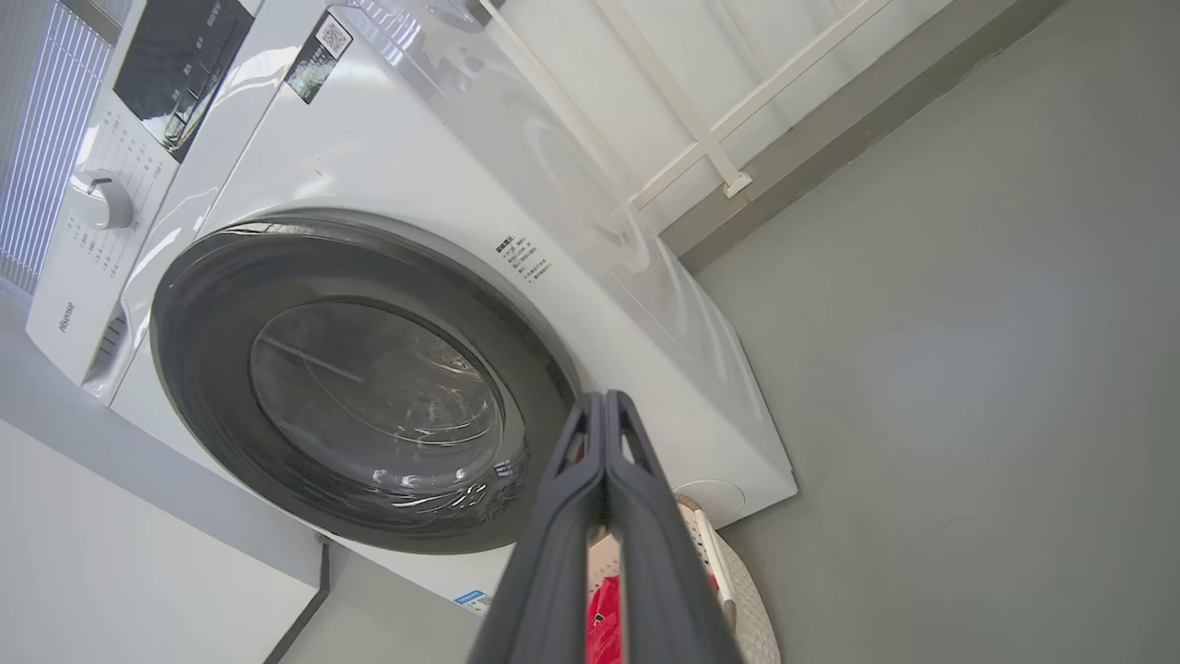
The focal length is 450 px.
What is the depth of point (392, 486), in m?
0.611
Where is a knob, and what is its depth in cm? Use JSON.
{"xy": [101, 198], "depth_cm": 40.8}
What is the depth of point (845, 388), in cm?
63.2
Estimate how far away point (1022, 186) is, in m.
0.624
